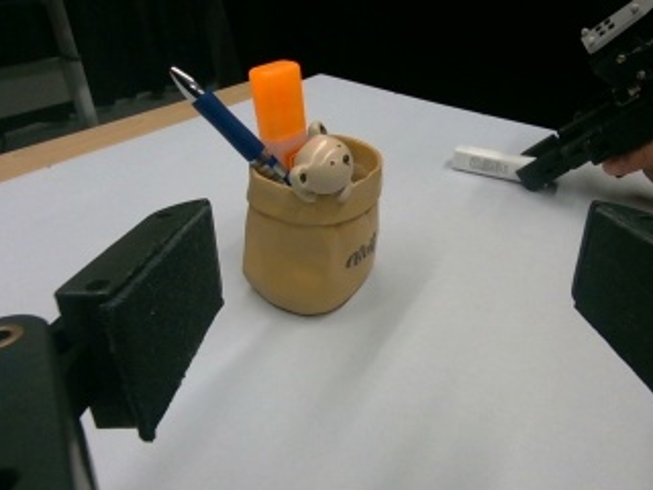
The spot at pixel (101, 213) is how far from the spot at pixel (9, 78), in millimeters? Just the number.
1555

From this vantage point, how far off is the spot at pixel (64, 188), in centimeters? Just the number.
36.4

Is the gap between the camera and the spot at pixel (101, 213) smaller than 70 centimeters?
yes

